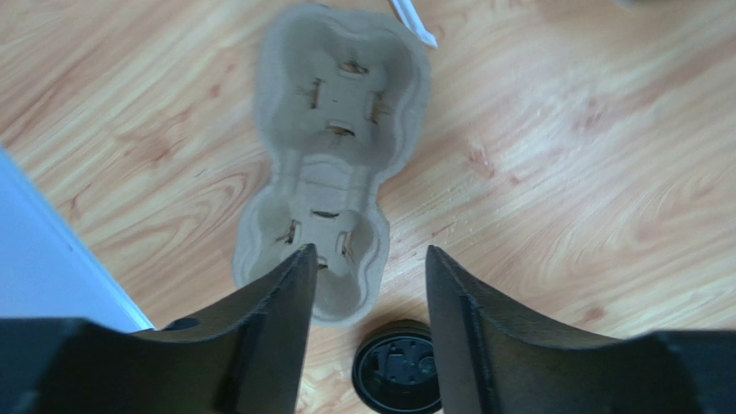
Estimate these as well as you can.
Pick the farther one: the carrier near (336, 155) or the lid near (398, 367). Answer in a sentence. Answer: The lid is more distant.
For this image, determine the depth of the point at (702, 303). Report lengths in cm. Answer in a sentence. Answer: It's 31.6 centimeters away.
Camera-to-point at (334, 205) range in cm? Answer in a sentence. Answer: The depth is 24.8 centimeters.
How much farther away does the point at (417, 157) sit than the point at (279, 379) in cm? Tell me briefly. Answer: About 20.0 centimeters further away.
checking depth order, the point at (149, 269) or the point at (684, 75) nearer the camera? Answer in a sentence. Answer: That's the point at (684, 75).
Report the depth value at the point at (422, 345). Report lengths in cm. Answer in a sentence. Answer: That's 31.3 centimeters.
